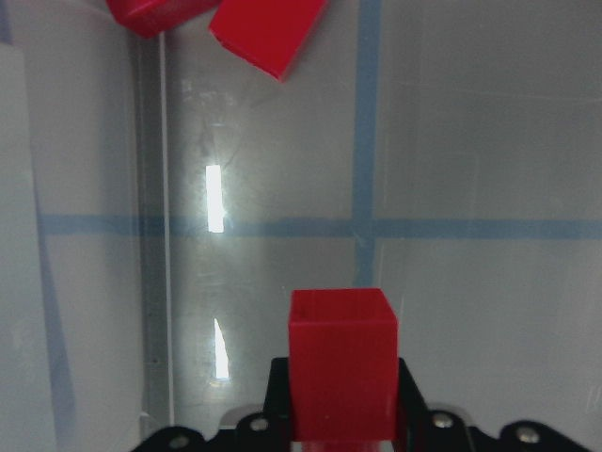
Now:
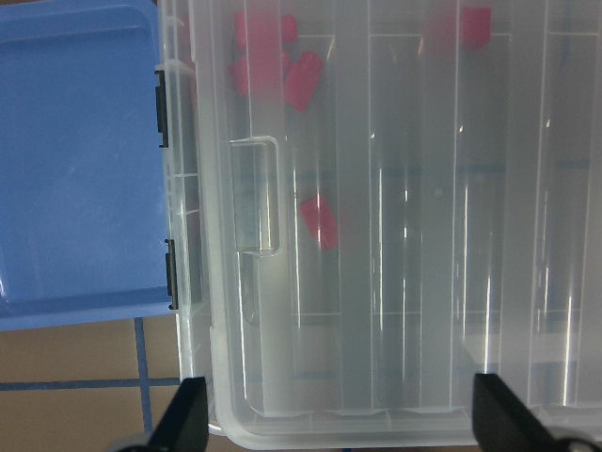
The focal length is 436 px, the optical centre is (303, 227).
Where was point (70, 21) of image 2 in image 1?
out of view
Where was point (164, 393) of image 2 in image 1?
out of view
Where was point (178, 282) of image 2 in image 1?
out of view
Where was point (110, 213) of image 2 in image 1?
out of view
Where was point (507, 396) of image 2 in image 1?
on the gripper
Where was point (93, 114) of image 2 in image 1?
out of view
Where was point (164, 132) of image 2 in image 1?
out of view
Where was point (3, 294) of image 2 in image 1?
out of view
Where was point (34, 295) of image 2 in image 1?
out of view
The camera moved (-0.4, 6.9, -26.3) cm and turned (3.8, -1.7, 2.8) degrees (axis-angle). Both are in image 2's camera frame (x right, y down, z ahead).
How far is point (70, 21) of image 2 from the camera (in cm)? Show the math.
In image 1: out of view, so can't triangulate
Estimated depth: about 43.6 cm
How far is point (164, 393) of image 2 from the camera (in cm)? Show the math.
In image 1: out of view, so can't triangulate
Estimated depth: about 51.5 cm
